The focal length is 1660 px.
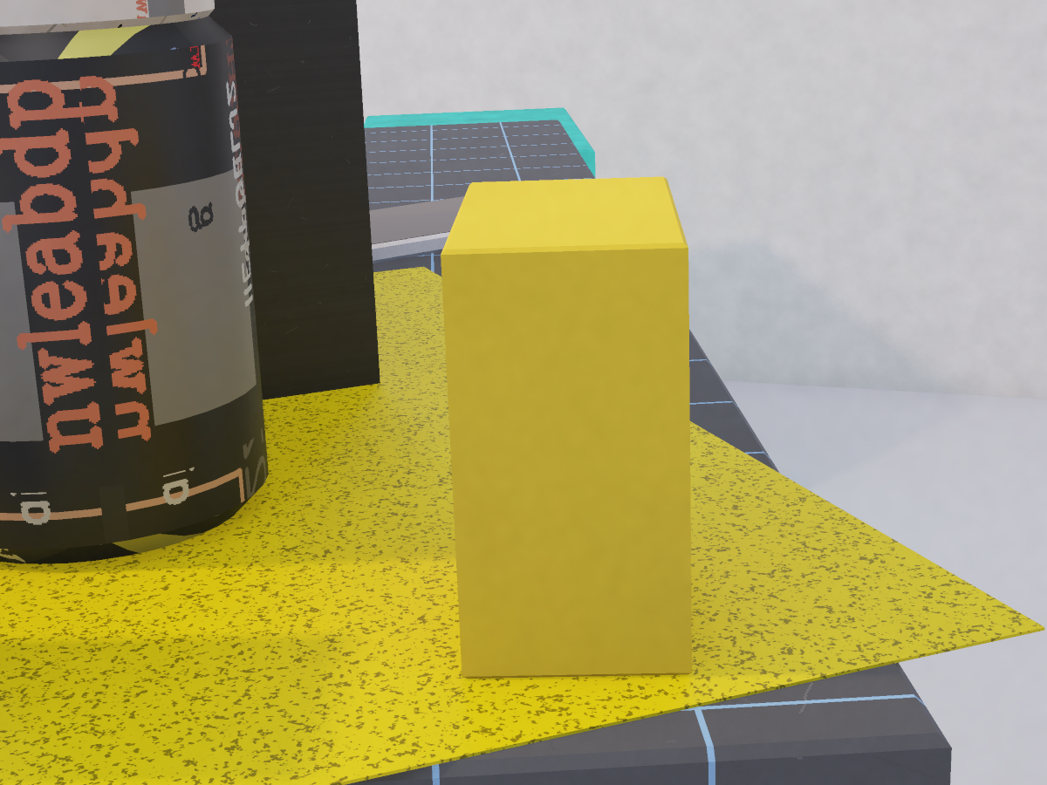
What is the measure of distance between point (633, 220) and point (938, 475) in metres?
2.920

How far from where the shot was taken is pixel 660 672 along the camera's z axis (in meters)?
0.316

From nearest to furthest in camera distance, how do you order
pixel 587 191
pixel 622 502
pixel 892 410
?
pixel 622 502 → pixel 587 191 → pixel 892 410

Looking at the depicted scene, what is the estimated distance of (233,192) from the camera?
15.36 inches

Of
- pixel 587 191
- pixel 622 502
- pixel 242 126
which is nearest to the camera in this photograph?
pixel 622 502

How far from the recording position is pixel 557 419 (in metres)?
0.303

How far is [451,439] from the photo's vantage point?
0.304 meters

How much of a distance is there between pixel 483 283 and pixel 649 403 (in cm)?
3.7

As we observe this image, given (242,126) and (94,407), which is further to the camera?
(242,126)

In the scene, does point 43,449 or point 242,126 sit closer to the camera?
point 43,449

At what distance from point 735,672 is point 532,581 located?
4.3 cm

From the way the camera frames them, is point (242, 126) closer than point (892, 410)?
Yes

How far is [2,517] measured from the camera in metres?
0.376

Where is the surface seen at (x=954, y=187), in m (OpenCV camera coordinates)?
(0.914, -0.434, 3.517)

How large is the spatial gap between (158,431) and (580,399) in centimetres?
12.1

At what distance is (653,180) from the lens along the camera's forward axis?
1.187 feet

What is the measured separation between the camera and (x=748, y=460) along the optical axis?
1.434 ft

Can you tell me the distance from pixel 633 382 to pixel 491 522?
0.038m

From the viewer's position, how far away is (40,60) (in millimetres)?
348

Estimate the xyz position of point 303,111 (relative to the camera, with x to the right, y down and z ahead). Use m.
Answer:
(-0.065, -0.084, 0.492)

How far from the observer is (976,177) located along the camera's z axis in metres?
3.496

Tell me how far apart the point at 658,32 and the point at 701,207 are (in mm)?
395

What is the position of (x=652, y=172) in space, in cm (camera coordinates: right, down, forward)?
(28.9, -49.5, 372.4)
